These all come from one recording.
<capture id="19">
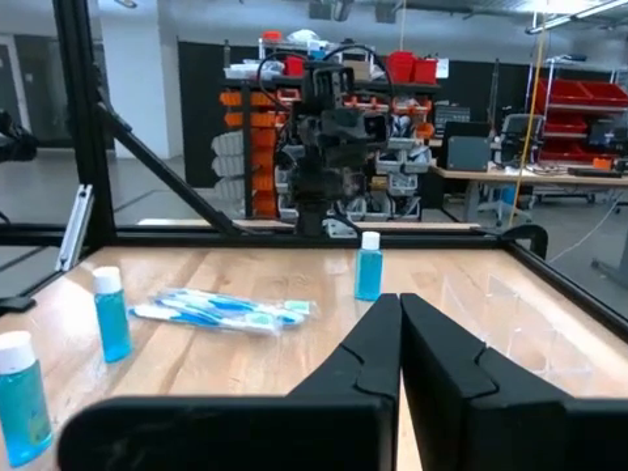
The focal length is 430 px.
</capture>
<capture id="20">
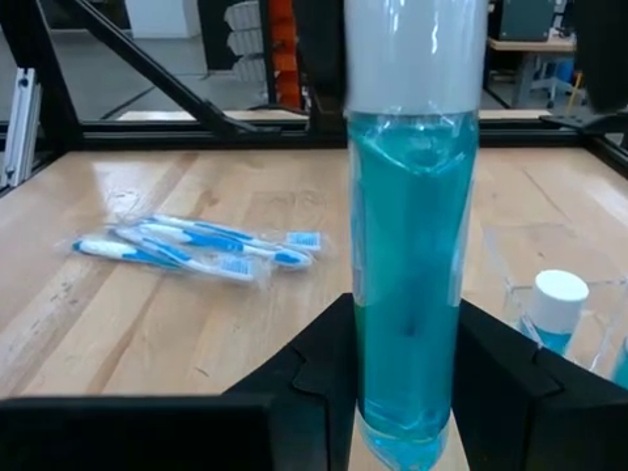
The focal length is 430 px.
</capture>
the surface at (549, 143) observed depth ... 55.8 cm.
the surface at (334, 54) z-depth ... 7.4 cm.
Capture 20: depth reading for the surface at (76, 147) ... 60.4 cm.
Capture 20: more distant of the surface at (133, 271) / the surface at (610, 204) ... The surface at (610, 204).
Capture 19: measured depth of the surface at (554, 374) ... 40.5 cm.
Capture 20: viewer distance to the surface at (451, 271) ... 7.9 cm.
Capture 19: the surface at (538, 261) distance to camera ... 66.7 cm.
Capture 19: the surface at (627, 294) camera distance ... 250.5 cm.
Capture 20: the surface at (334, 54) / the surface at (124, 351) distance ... 27.5 cm.
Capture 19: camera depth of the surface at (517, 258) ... 71.9 cm.
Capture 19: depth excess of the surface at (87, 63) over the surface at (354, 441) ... 64.1 cm.
